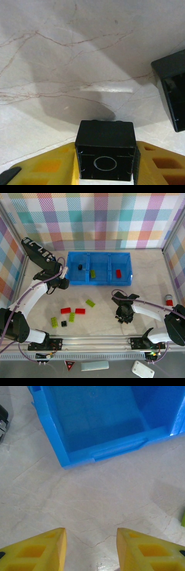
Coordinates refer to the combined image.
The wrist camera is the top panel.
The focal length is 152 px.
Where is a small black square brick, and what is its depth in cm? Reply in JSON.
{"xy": [105, 148], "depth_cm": 7.8}
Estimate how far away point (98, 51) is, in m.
0.08
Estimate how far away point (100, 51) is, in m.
0.08
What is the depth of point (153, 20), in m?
0.07
